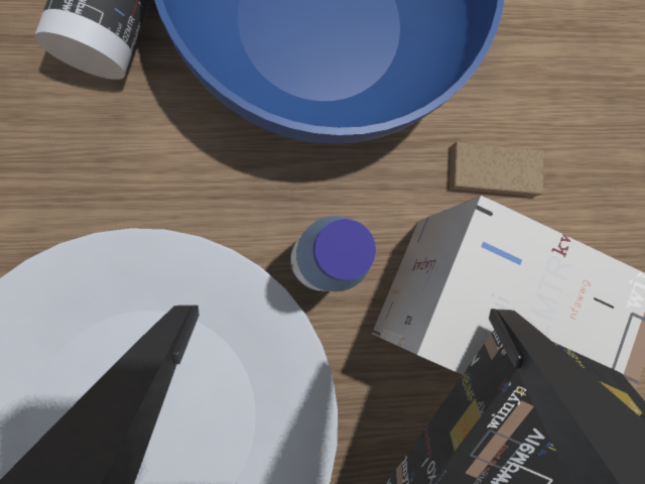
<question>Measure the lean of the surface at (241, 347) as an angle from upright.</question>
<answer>72 degrees</answer>
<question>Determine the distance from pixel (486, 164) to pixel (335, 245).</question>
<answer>174 millimeters</answer>
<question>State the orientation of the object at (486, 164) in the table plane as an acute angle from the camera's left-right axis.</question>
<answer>4 degrees</answer>
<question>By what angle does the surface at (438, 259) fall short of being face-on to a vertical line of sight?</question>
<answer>90 degrees</answer>
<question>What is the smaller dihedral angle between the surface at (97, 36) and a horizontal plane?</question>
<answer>35 degrees</answer>
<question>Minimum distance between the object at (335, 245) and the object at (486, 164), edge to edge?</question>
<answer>90 millimeters</answer>
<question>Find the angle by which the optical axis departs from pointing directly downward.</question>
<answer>9 degrees</answer>
